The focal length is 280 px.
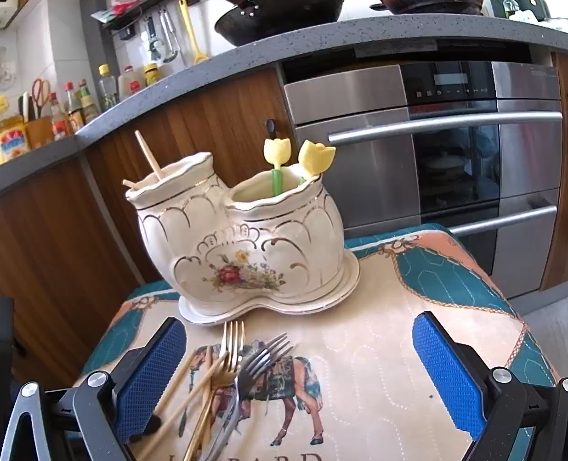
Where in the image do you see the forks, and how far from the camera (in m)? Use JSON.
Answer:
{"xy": [254, 363], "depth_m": 0.211}

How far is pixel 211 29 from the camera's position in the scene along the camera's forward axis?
83.9 centimetres

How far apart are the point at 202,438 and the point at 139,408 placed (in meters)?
0.129

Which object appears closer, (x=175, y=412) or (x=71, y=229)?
(x=175, y=412)

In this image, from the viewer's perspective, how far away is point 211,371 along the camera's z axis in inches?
8.27

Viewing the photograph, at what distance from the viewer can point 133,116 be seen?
17.59 inches

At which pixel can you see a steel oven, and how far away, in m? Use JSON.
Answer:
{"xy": [429, 143], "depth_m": 0.442}

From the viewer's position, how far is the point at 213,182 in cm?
22.5

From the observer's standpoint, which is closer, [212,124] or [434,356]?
[434,356]

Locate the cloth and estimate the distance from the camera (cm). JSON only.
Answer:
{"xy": [392, 395], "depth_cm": 15.1}

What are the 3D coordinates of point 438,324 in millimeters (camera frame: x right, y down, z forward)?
(56, 34, 89)

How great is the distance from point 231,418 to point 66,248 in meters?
0.505

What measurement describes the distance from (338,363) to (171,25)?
116.1 centimetres

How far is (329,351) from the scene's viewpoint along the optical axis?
20.3 cm

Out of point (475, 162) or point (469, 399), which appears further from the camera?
point (475, 162)

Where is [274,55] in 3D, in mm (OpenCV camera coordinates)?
(-19, -273, 382)

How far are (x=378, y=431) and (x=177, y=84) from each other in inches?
20.61

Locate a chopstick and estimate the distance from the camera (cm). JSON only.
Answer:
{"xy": [149, 154], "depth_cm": 25.4}

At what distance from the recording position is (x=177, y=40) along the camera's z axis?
0.836 metres

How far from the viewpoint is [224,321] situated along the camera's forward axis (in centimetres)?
24.2

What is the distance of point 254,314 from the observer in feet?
0.868
